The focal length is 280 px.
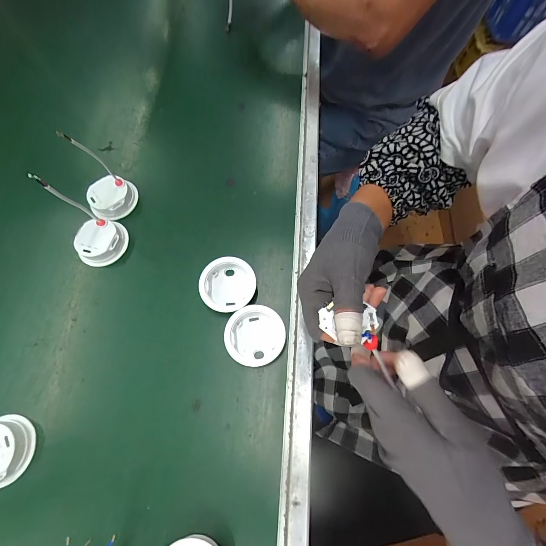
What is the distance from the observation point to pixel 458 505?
187 millimetres

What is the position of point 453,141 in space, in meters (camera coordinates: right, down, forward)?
(0.195, -0.142, 0.307)

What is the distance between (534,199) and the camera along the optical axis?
8.72 inches

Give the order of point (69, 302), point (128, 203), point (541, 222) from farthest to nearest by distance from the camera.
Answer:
point (128, 203), point (69, 302), point (541, 222)

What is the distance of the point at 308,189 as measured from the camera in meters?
0.432

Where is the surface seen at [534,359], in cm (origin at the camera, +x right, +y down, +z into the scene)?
(20.0, 6.6, 21.8)

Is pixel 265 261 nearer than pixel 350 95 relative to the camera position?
Yes

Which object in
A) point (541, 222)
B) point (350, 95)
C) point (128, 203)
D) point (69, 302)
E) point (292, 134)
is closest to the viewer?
point (541, 222)

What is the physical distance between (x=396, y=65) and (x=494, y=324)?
526 millimetres

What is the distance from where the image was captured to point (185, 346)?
0.399 meters

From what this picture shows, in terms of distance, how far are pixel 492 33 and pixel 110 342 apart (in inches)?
59.25

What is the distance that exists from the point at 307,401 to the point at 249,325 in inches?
4.45

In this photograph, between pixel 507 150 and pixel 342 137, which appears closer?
pixel 507 150

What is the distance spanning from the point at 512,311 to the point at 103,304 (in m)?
0.450

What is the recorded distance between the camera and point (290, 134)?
49.2 cm

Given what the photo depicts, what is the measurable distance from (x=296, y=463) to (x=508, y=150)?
358 mm

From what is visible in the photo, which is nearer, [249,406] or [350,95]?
[249,406]

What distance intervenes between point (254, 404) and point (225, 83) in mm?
822

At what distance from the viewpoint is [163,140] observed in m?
0.483

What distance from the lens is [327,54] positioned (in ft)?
1.953

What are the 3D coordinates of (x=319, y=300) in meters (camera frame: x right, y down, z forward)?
(0.042, 0.025, 0.261)

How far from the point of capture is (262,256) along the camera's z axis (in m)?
0.403

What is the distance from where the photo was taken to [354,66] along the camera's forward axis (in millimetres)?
572
